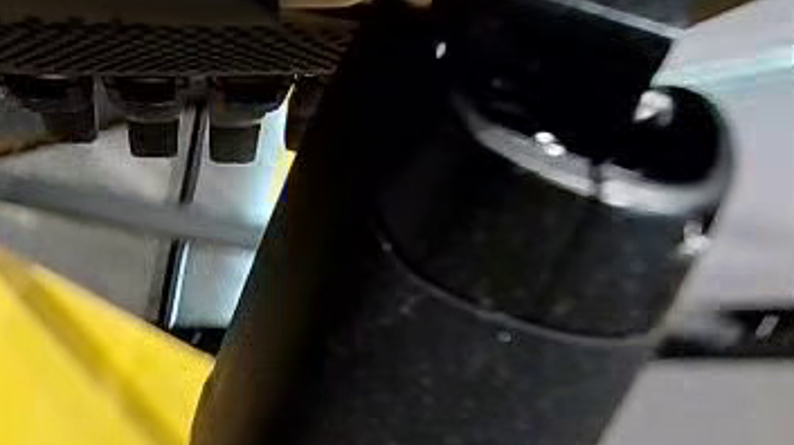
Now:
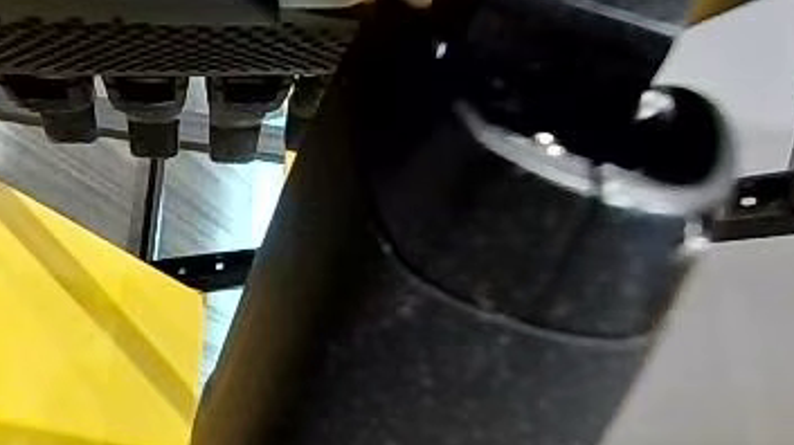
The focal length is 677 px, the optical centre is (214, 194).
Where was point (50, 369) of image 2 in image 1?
[55, 441]
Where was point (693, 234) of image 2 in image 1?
on the gripper
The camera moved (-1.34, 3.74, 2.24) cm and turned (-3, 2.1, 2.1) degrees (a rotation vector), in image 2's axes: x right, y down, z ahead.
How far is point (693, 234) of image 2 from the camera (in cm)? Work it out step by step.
Match in image 1: it moves with the camera, so can't triangulate
Depth by eye ≈ 5.5 cm
